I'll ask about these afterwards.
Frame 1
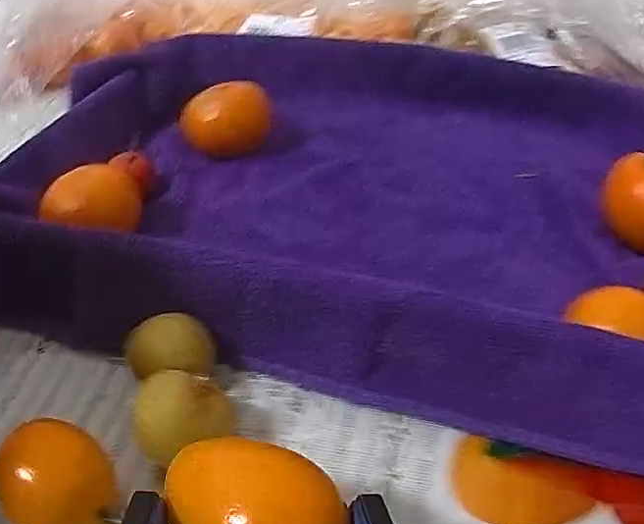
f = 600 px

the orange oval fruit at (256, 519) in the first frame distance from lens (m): 0.103
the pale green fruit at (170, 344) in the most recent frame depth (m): 0.166
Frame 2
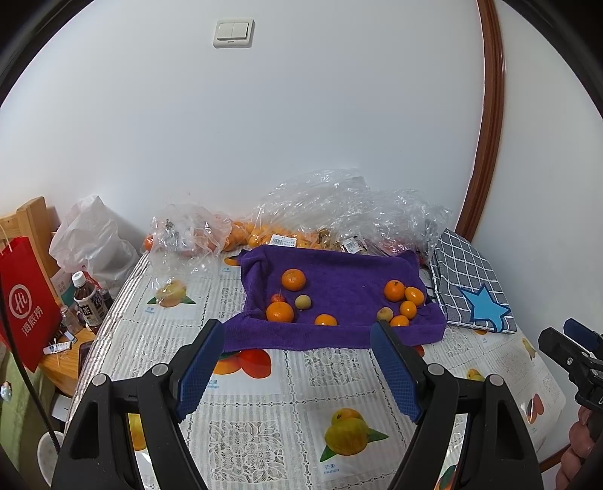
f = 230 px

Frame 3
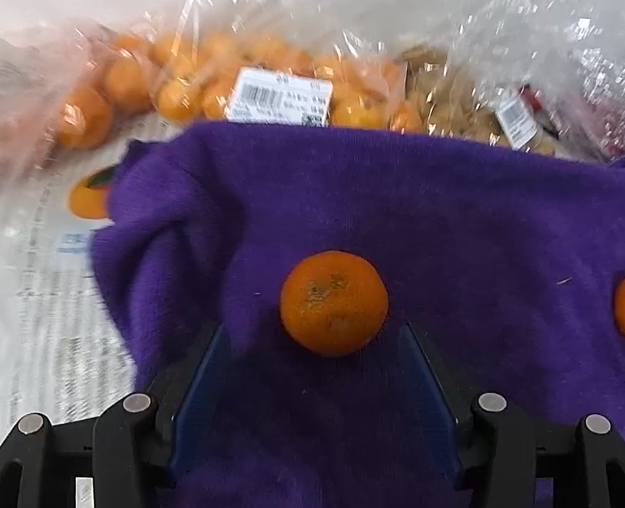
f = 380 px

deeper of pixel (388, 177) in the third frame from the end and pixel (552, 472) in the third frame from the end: pixel (388, 177) in the third frame from the end
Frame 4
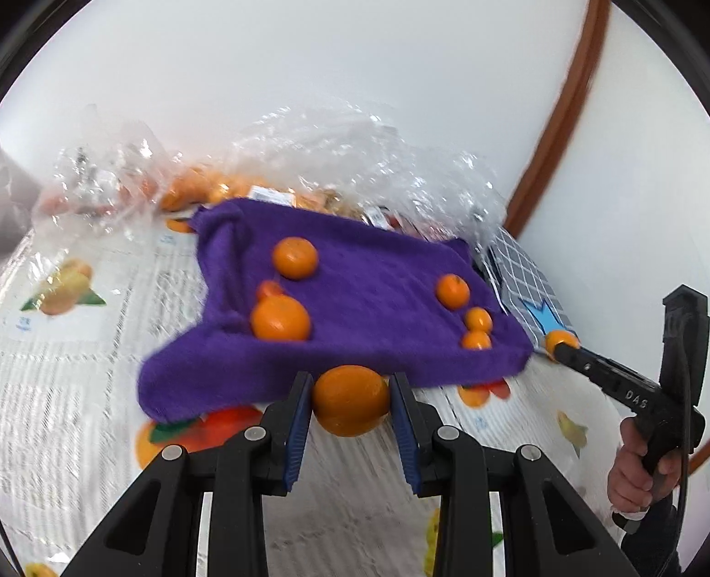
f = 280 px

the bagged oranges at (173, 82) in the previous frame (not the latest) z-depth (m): 0.205
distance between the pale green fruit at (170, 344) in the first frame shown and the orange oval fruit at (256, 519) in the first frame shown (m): 0.074
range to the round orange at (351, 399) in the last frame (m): 0.104
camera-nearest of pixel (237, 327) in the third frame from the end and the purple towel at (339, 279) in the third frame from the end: pixel (237, 327) in the third frame from the end
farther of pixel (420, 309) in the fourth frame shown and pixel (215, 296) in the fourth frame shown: pixel (420, 309) in the fourth frame shown
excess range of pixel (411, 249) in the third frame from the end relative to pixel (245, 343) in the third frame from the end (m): 0.217
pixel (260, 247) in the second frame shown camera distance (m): 0.458
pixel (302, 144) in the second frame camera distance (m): 0.510
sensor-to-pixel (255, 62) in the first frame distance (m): 0.342
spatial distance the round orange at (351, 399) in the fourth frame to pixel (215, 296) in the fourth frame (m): 0.112
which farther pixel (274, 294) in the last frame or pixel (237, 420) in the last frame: pixel (274, 294) in the last frame
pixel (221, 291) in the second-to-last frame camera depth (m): 0.163
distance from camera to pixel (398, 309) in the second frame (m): 0.395
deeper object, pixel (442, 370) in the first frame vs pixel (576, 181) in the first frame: pixel (576, 181) in the first frame
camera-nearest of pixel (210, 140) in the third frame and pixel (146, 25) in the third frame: pixel (210, 140) in the third frame
